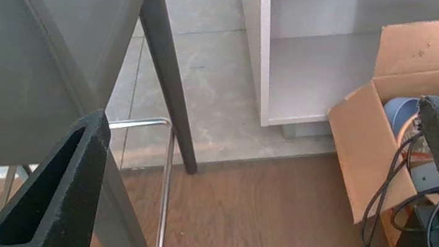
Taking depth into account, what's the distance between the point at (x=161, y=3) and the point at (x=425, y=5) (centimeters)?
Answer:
80.3
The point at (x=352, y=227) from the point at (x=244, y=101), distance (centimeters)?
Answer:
46.6
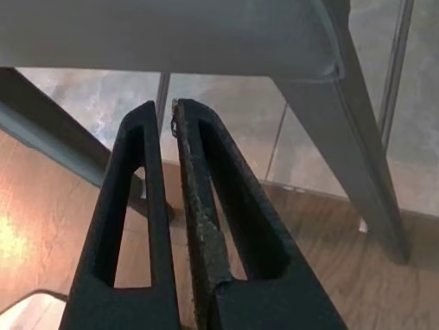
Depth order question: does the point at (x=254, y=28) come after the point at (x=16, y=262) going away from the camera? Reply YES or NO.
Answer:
NO
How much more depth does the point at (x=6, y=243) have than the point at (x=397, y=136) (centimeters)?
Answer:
20.5
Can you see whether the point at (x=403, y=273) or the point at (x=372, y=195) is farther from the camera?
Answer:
point at (x=403, y=273)
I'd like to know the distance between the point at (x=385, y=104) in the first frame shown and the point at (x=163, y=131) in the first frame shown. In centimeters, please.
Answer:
56.1
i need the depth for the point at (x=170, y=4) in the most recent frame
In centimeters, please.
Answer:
25.2
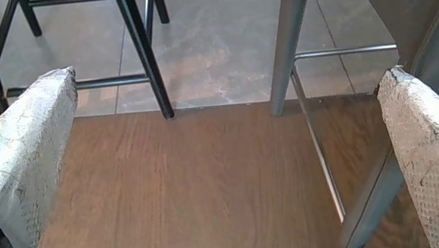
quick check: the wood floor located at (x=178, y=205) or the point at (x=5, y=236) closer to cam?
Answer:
point at (x=5, y=236)
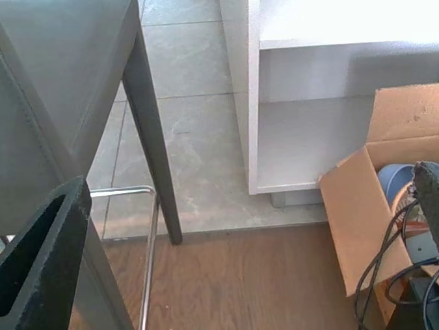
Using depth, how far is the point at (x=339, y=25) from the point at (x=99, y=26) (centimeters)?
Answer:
39.4
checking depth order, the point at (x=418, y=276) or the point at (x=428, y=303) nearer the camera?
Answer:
point at (x=428, y=303)
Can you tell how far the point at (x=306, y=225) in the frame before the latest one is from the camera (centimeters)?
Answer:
82.0
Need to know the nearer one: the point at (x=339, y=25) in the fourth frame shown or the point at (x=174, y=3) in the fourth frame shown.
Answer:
point at (x=339, y=25) in the fourth frame shown
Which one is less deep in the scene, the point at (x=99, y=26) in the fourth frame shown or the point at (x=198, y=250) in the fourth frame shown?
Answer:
point at (x=99, y=26) in the fourth frame shown
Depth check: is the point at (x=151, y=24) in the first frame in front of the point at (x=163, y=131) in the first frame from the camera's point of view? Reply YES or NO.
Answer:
YES
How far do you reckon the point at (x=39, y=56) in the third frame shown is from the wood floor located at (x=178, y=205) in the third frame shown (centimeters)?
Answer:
63.7
